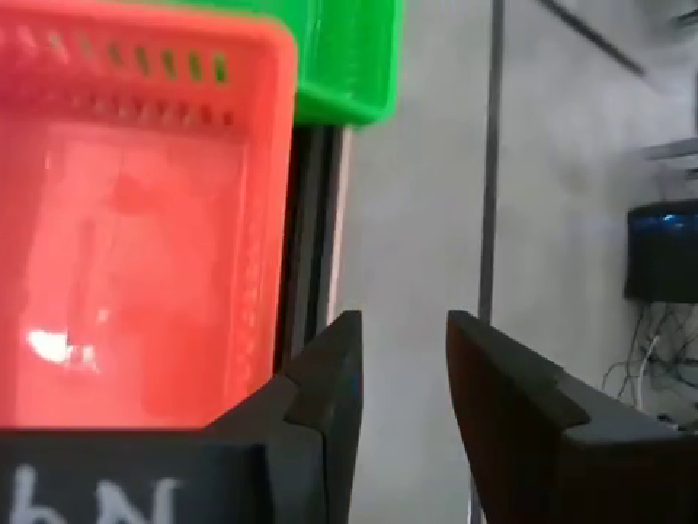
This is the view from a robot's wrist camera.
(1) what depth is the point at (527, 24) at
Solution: Approximately 1.69 metres.
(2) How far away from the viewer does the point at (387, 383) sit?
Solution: I'd estimate 1.28 metres.
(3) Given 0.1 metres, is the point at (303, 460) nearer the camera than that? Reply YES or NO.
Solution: YES
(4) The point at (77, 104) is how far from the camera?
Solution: It's 0.20 metres away.
